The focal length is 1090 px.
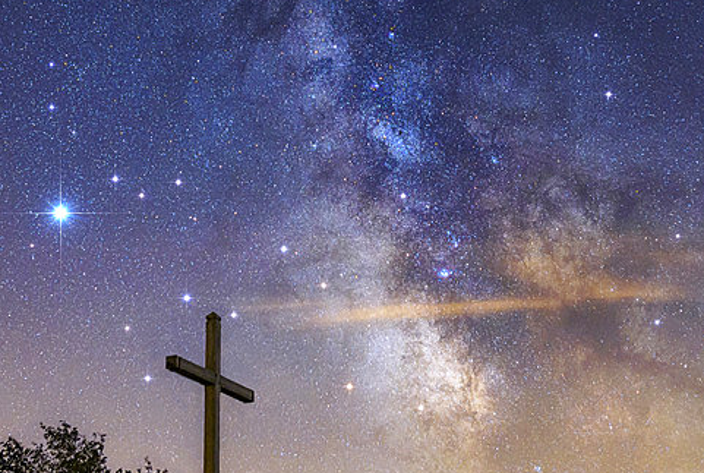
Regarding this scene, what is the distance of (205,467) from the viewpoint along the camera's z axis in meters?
20.3

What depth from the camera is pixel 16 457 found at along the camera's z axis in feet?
95.0

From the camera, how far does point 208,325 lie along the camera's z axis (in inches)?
829

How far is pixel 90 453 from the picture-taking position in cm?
2921
